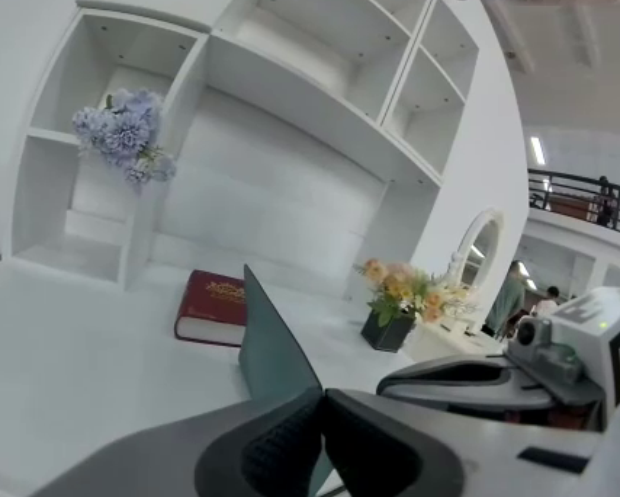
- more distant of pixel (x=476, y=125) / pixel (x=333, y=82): pixel (x=476, y=125)
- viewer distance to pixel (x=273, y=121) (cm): 62.2
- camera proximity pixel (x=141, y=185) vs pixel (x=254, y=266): pixel (x=141, y=185)
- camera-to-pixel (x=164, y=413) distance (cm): 17.2
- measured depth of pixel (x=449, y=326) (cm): 107.9
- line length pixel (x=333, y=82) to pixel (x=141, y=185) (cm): 65.1
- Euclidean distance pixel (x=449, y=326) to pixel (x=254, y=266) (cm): 112.4
